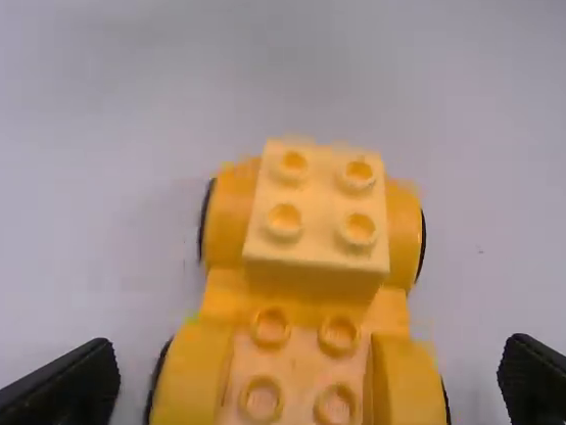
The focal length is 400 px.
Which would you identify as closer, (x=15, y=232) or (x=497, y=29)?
(x=15, y=232)

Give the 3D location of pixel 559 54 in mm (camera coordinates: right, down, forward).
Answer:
(165, -95, 227)

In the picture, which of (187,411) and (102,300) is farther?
(102,300)

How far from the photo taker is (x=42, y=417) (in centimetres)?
7.1

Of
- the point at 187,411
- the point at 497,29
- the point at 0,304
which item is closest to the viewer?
the point at 187,411

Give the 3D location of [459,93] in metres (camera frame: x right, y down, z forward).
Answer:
(0.088, -0.060, 0.194)

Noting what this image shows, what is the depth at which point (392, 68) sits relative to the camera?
0.202 m

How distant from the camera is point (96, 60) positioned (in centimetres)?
18.6

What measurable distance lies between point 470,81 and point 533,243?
100 millimetres

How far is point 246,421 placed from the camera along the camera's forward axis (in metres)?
0.082

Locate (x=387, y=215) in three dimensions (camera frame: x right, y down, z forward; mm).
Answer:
(27, 1, 102)

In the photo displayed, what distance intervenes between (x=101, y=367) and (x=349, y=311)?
2.28 inches

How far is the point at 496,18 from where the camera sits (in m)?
0.247

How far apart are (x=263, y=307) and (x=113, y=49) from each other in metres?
0.158

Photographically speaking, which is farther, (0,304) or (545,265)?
(545,265)

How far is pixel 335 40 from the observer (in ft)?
0.701

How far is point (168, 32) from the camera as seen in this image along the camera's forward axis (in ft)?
0.670

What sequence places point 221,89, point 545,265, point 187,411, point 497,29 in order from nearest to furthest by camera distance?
point 187,411 < point 545,265 < point 221,89 < point 497,29

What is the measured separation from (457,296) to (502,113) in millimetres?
109

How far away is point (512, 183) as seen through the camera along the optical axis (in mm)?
159

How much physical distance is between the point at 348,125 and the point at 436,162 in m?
0.041

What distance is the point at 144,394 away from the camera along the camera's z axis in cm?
10.4

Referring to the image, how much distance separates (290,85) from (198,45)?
0.053 m
